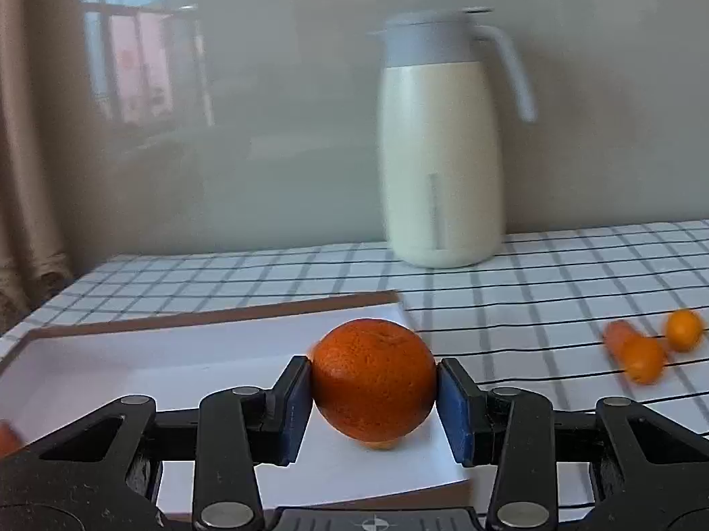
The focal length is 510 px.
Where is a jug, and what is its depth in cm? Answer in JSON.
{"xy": [441, 182], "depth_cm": 50.8}
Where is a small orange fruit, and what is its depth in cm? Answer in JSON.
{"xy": [685, 328], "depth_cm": 32.8}
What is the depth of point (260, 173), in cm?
65.8
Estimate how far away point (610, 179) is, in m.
0.606
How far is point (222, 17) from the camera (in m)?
0.596
